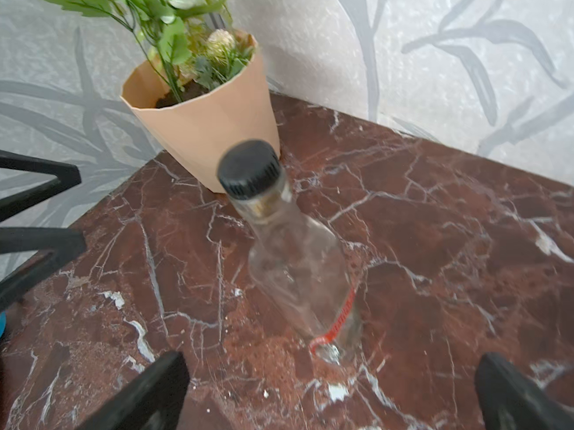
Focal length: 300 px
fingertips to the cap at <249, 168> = 8.1 centimetres
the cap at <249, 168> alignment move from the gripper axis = left: 3.7 centimetres and up: 3.8 centimetres
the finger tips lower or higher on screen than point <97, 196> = lower
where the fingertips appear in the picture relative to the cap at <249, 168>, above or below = below
